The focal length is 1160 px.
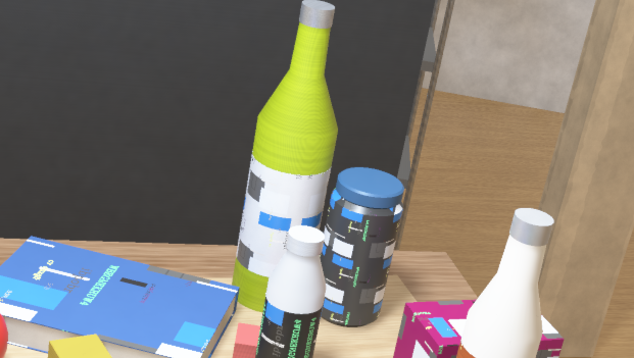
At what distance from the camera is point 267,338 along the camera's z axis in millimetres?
971

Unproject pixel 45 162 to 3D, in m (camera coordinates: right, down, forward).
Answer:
(-0.322, -0.019, 1.382)

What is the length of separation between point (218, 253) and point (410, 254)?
22.2cm

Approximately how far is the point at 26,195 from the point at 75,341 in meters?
0.500

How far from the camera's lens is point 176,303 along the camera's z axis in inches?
41.72

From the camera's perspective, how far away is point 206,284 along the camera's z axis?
110.1 cm

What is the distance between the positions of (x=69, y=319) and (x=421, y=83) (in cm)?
123.7

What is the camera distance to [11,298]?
102.1 cm

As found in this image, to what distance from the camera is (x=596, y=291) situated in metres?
2.345

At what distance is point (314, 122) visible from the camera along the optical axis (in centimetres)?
105.4

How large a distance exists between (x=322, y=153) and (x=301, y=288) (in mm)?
166

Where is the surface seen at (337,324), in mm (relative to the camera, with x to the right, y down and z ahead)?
(20, 142, 1124)

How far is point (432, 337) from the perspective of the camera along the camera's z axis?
0.978 metres

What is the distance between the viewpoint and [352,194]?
3.511 feet
